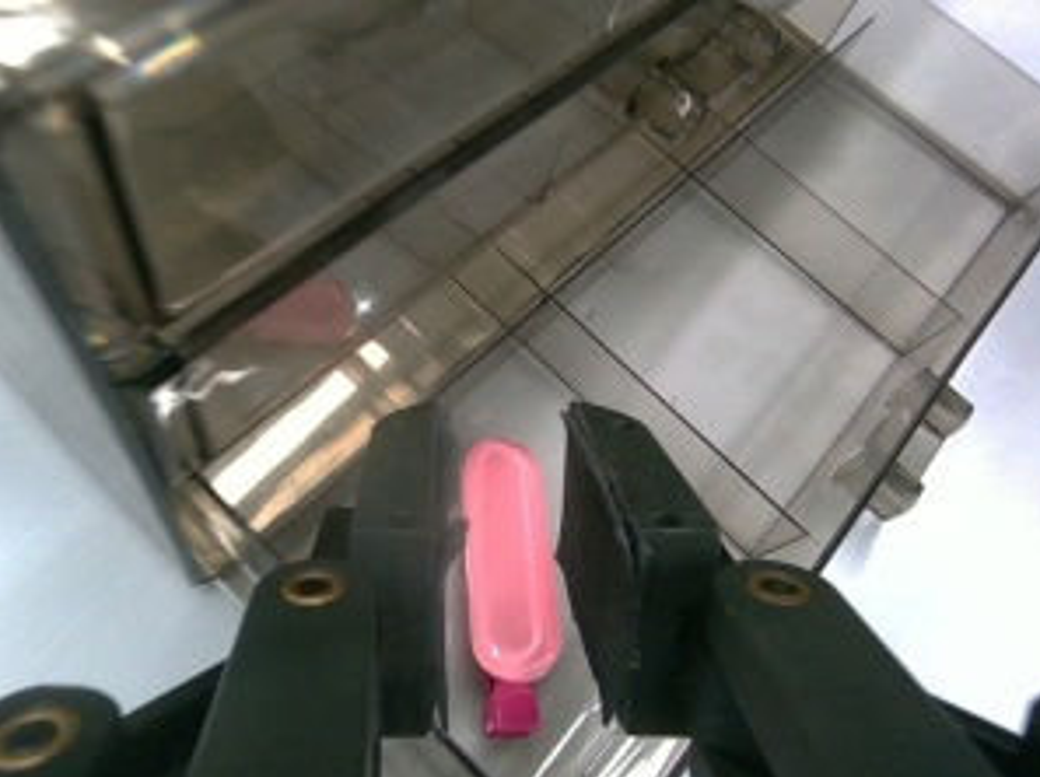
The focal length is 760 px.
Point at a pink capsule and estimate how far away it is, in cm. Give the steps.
Pixel: (512, 558)
Edges: (500, 438), (523, 738)
Size in the image = sqrt((523 - 500)^2 + (738 - 438)^2) = 301 px
True size: about 5.1 cm
Depth = focal length * true size / size in the image = 760 * 5.1 / 301 = 12.9 cm
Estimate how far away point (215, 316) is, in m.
0.077
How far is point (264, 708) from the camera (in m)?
0.054
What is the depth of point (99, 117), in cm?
4.9
